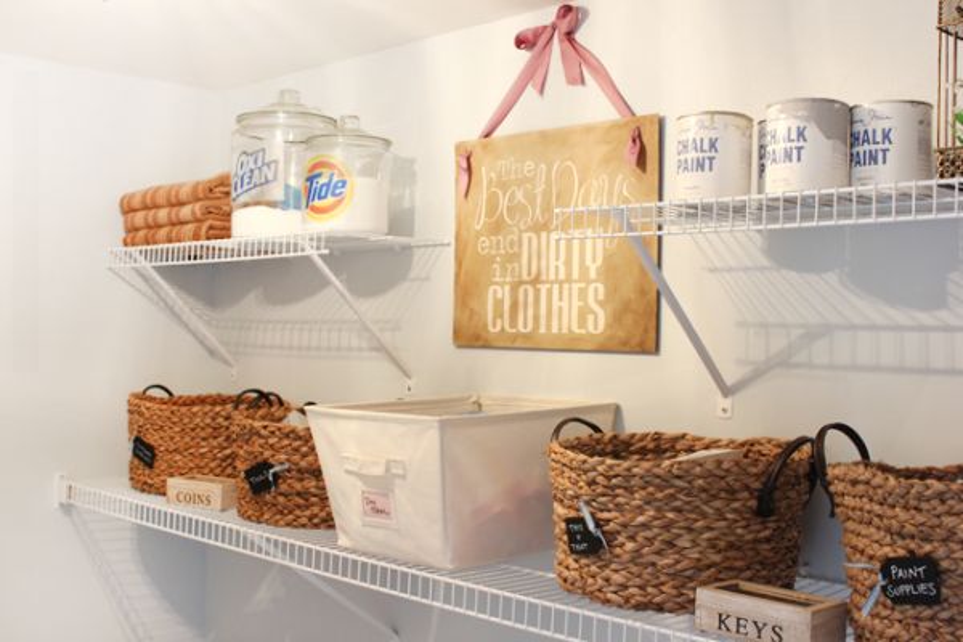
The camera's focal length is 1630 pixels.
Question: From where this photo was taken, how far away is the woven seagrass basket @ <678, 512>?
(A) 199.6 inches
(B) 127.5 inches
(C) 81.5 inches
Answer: (C)

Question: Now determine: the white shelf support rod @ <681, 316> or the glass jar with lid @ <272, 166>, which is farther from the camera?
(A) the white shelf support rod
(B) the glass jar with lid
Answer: (B)

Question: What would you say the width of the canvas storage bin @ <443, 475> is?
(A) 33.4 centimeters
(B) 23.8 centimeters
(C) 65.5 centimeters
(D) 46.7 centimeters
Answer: (B)

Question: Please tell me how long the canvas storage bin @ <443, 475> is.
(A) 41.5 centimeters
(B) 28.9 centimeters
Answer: (A)

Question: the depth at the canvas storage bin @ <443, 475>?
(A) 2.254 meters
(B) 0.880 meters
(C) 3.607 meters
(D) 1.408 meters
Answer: (A)

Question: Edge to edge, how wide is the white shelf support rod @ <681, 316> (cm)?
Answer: 1.4 centimeters

